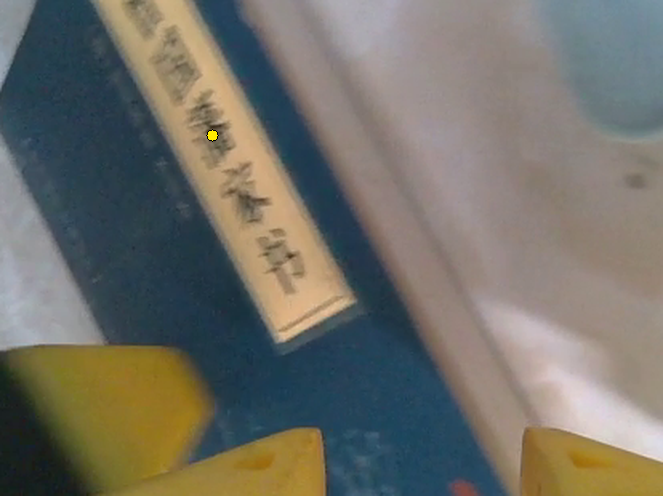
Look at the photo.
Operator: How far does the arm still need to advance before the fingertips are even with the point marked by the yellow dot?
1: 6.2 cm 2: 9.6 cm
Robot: 1
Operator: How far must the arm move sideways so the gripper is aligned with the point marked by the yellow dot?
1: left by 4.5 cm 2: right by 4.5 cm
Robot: 1
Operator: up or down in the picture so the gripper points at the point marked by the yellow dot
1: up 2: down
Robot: 1
